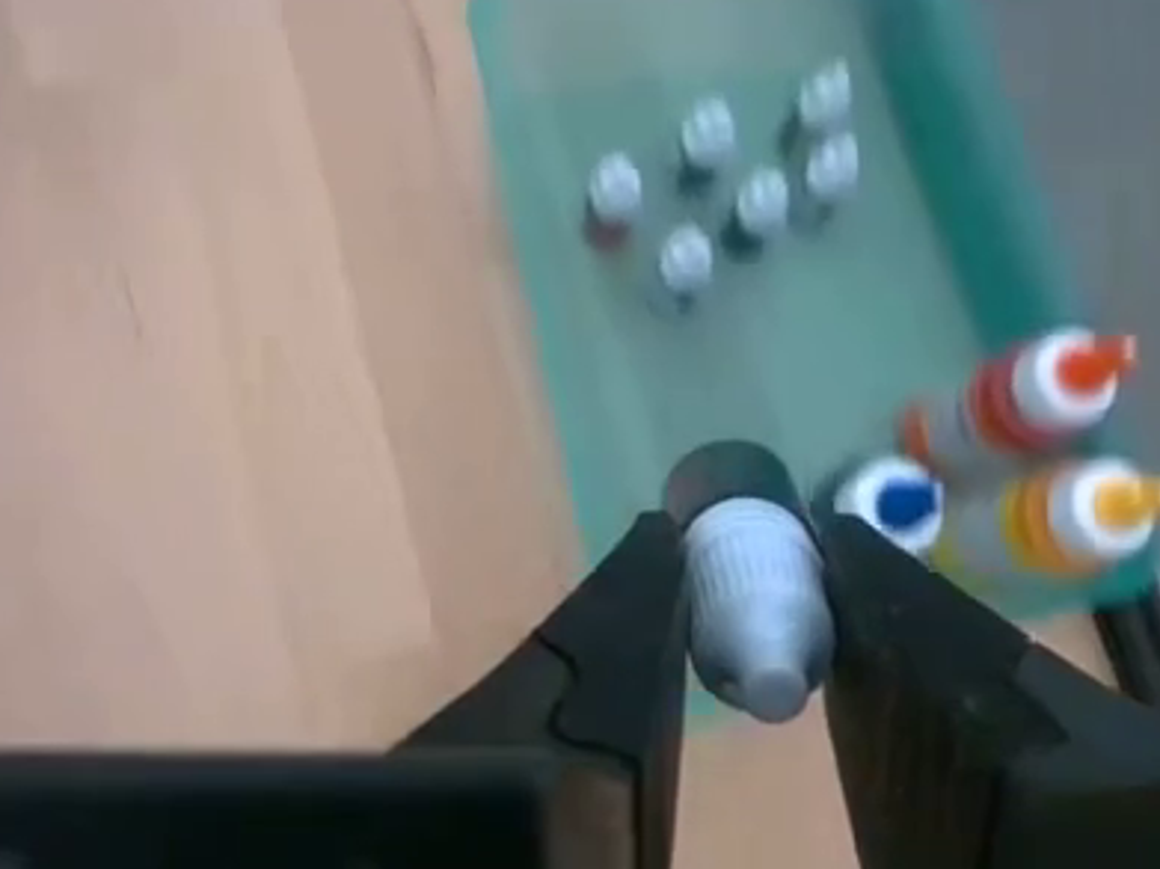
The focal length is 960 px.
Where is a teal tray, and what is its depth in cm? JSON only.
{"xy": [849, 324], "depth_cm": 38.4}
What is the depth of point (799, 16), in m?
0.394
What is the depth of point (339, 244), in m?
0.357
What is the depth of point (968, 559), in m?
0.326
